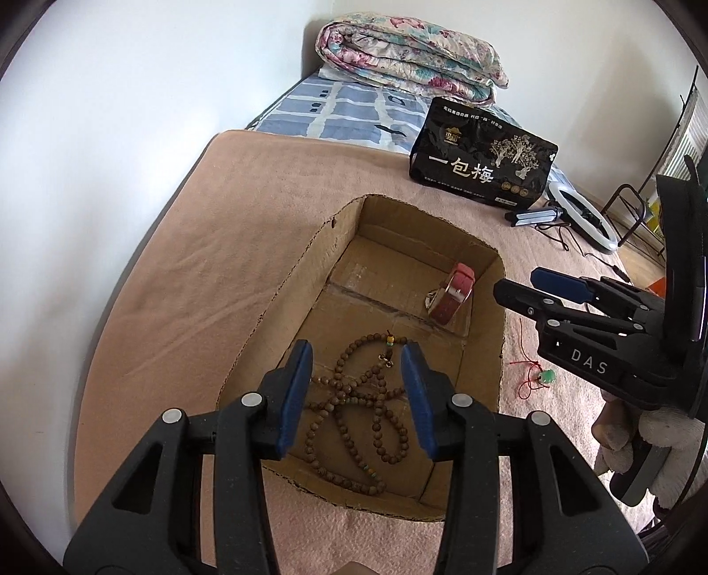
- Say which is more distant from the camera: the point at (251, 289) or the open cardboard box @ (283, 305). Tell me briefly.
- The point at (251, 289), I'd say.
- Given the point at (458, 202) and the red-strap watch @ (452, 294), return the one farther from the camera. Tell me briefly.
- That's the point at (458, 202).
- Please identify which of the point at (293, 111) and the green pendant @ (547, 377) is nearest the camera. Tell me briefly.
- It looks like the green pendant @ (547, 377) is nearer.
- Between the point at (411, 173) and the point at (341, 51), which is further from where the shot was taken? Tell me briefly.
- Looks like the point at (341, 51).
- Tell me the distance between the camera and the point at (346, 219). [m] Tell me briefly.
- Estimated at 0.270 meters.
